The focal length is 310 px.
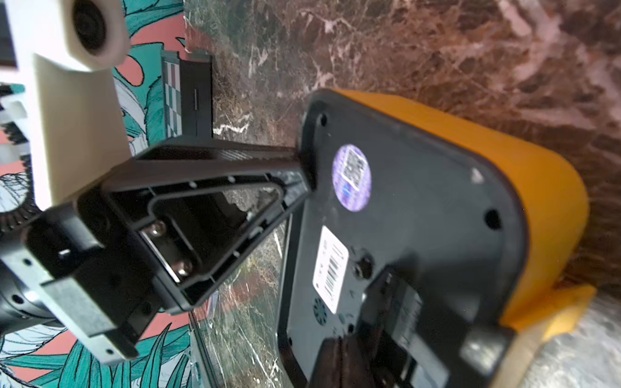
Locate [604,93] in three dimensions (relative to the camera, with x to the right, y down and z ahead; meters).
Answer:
(0.079, -0.025, 0.074)

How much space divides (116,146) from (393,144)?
0.424 ft

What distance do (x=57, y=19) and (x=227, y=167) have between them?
0.071m

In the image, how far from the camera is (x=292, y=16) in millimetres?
205

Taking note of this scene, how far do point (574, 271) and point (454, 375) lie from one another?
0.047m

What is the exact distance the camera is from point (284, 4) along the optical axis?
213mm

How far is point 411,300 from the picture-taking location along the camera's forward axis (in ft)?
0.301

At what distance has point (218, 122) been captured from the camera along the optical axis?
0.381 meters

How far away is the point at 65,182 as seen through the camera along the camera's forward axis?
0.129 meters

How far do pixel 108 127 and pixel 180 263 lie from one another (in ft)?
0.212

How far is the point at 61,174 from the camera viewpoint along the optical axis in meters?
0.126

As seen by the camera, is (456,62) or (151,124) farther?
(151,124)

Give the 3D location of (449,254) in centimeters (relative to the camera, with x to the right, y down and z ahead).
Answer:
(3.7, 1.5, 7.9)

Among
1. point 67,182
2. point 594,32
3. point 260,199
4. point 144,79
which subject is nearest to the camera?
point 594,32

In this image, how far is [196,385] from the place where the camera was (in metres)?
0.723

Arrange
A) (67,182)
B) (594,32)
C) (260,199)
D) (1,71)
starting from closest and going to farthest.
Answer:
(594,32) → (1,71) → (67,182) → (260,199)

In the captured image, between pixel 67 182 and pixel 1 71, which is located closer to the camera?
pixel 1 71

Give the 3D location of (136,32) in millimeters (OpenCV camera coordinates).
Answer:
(-270, -239, 495)

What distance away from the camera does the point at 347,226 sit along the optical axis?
11.7 centimetres

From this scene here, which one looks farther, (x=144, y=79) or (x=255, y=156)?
(x=144, y=79)

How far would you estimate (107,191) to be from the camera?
0.436ft

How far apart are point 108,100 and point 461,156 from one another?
14.4 centimetres

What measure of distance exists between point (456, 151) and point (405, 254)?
0.111 ft
